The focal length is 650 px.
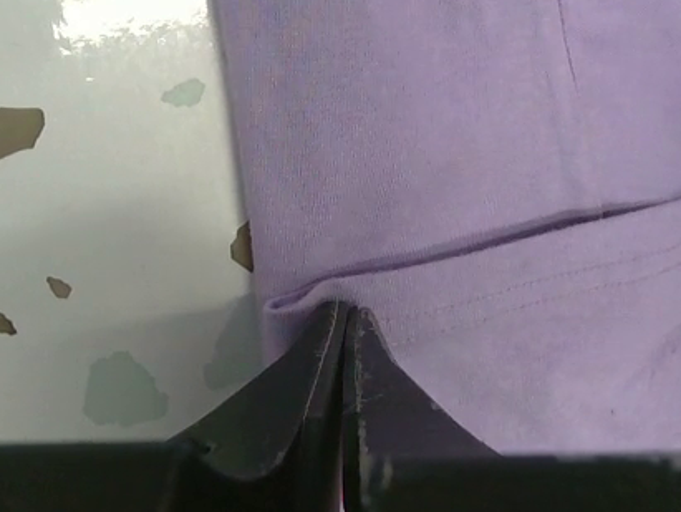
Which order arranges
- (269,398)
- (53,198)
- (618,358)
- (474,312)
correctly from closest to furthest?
(269,398)
(53,198)
(474,312)
(618,358)

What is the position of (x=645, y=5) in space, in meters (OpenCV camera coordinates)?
(0.089, -0.073, 0.178)

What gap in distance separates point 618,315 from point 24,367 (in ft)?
0.536

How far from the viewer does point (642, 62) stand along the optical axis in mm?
183

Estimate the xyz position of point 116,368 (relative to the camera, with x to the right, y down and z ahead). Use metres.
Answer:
(-0.046, 0.023, 0.138)

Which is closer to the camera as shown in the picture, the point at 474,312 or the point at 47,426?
the point at 47,426

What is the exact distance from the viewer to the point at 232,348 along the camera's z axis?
0.149m

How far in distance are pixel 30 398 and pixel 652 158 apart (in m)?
0.178

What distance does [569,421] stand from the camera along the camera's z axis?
205 millimetres

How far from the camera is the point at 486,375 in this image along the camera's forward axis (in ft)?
0.597

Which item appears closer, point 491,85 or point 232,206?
point 232,206

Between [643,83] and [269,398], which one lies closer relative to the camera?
[269,398]

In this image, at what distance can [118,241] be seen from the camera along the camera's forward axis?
0.429 feet

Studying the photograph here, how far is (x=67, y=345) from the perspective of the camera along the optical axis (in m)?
0.132

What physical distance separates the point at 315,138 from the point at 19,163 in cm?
5.8

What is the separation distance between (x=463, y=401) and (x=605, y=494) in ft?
0.499

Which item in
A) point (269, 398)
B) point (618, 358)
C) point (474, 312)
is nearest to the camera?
point (269, 398)

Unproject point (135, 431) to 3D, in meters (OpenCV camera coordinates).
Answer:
(-0.044, 0.037, 0.143)

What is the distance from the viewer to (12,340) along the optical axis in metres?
0.127

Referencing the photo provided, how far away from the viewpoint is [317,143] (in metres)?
0.143

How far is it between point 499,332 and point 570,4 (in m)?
0.091

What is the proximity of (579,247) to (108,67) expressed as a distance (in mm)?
132

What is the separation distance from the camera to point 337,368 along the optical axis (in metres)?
0.107
